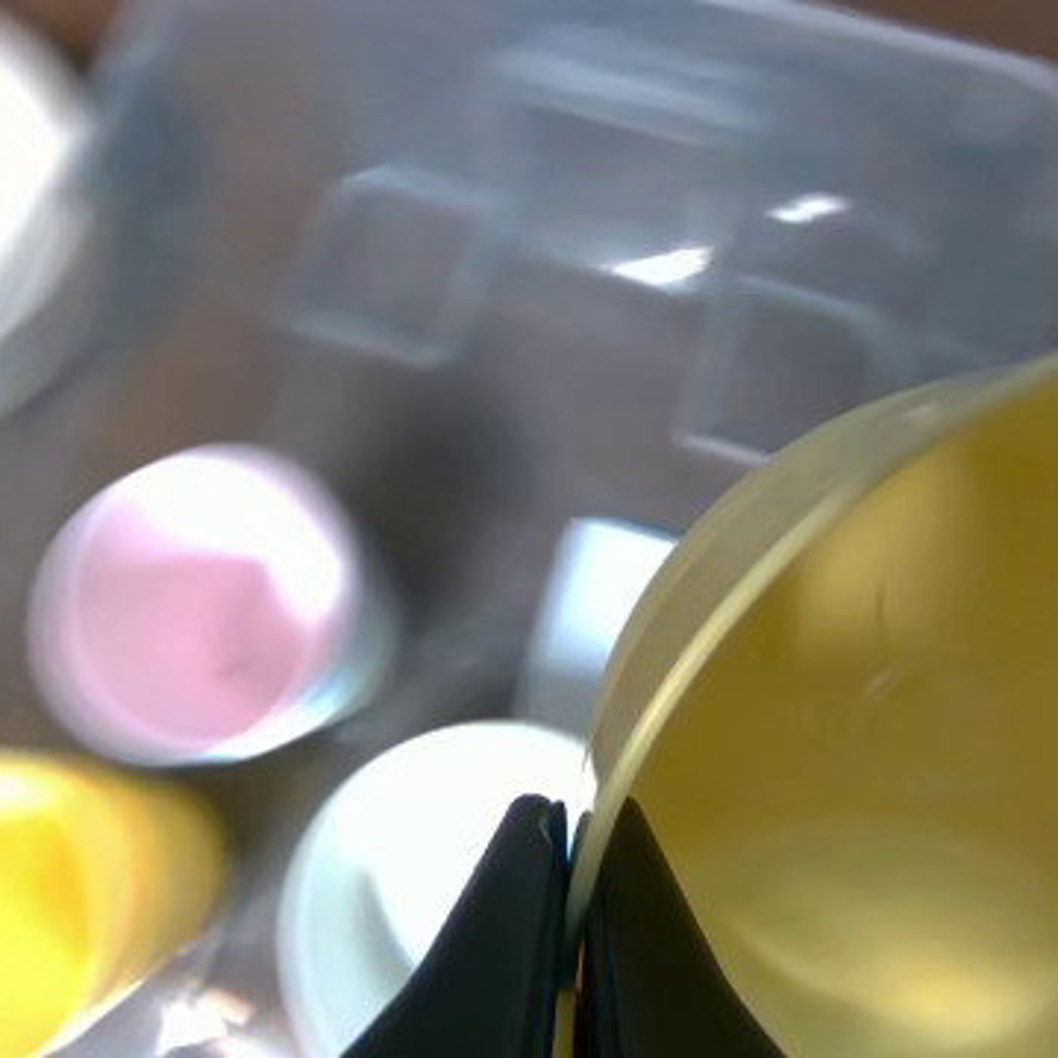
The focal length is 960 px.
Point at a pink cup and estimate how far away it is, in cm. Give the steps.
Position in the image: (210, 615)
Opposite edges: (130, 478), (267, 751)
Span in pixels = √((267 - 130)² + (751 - 478)²) = 305 px
Real span ≈ 8.0 cm
Distance = focal length · real span / span in pixels = 960 · 8.0 / 305 = 25.2 cm
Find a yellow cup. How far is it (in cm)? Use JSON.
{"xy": [22, 877], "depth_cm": 30.1}
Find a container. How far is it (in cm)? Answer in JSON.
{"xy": [1053, 739], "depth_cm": 12.3}
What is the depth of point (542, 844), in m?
0.082
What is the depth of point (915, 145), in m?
0.287
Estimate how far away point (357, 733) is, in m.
0.355
